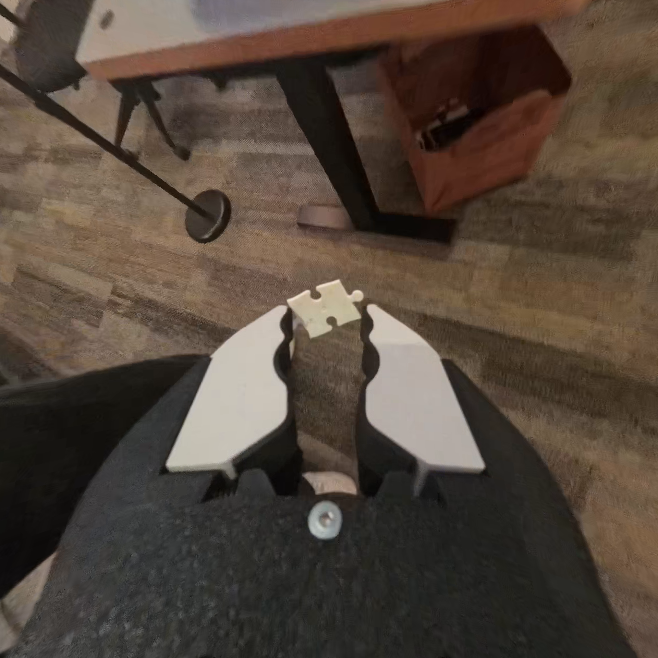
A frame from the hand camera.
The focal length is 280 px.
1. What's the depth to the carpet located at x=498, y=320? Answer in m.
0.790 metres.
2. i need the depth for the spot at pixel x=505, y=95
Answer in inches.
About 30.6 inches from the camera.
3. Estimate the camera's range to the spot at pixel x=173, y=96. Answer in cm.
Roughly 146.5 centimetres.
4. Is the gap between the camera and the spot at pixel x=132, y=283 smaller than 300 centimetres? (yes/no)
yes
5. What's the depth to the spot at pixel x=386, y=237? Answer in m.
I'd estimate 0.945 metres.
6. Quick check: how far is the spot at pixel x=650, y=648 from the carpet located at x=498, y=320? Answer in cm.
About 77.1 centimetres.
